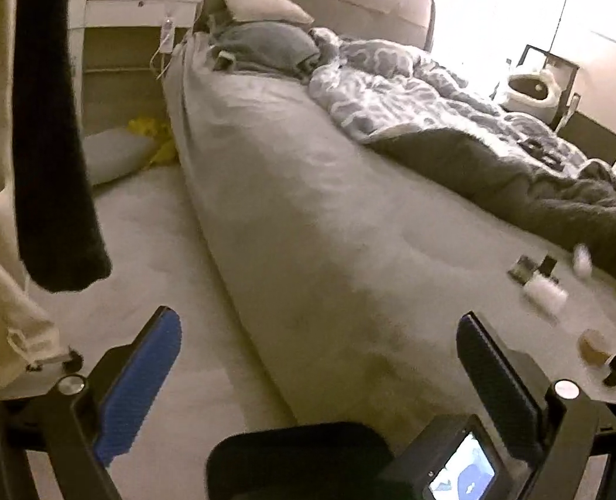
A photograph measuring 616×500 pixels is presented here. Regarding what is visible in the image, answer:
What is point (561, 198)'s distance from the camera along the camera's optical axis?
0.61 m

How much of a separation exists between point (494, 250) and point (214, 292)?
2.161 feet

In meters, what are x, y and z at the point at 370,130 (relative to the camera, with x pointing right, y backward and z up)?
(0.128, -0.704, 0.245)

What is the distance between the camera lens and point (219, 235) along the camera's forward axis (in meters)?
0.81

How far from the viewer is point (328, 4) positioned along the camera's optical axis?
5.000 ft

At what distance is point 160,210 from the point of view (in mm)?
1100

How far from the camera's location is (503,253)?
0.49 meters

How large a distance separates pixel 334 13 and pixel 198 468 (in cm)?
193.7

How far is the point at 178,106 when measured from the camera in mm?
1166

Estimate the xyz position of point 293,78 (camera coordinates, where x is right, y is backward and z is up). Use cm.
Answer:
(-5.0, -110.3, 57.1)

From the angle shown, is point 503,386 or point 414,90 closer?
point 503,386

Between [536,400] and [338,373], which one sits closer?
[536,400]

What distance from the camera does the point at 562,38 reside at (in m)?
1.65

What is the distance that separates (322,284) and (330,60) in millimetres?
988

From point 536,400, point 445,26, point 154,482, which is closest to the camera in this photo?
point 536,400

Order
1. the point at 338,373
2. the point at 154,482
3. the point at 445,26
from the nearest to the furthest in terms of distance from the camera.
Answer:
the point at 338,373 < the point at 154,482 < the point at 445,26

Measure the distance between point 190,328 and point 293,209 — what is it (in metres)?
0.41

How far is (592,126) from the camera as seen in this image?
1648 mm

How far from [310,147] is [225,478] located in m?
0.56

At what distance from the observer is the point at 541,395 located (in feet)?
0.23

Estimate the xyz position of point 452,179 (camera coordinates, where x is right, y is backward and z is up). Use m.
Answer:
(0.269, -0.622, 0.128)

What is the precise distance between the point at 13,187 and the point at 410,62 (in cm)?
168.5

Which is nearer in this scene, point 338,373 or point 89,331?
point 338,373
